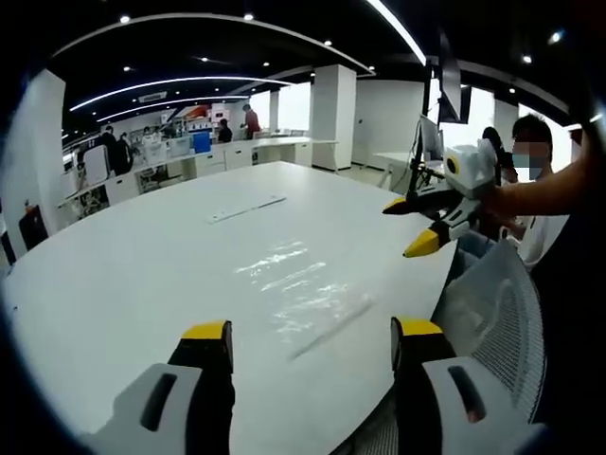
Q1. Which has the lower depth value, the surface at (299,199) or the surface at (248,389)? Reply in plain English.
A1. The surface at (248,389), by the look of it.

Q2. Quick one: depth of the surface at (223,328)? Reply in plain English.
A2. That's 3.6 inches.

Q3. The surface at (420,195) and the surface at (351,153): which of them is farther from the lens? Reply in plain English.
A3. The surface at (351,153) is further away.

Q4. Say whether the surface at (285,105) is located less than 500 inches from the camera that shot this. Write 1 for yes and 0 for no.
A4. 1

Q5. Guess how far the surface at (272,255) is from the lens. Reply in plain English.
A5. Looks like 17.0 inches.

